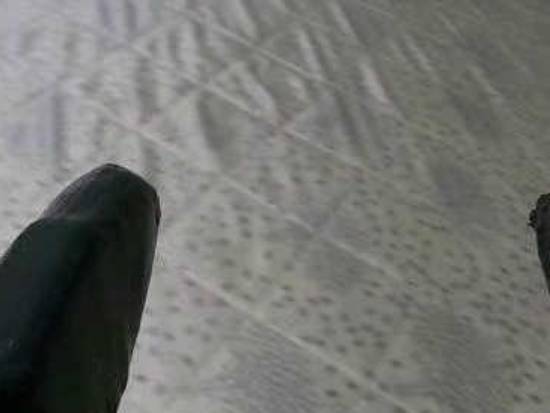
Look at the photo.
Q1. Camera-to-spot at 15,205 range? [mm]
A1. 502 millimetres

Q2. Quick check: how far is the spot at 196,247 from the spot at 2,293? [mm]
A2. 442 millimetres

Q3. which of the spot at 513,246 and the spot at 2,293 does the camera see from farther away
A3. the spot at 513,246

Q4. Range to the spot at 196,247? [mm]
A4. 505 millimetres

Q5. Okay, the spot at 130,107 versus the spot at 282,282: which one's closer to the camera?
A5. the spot at 282,282

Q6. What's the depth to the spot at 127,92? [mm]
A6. 612 millimetres

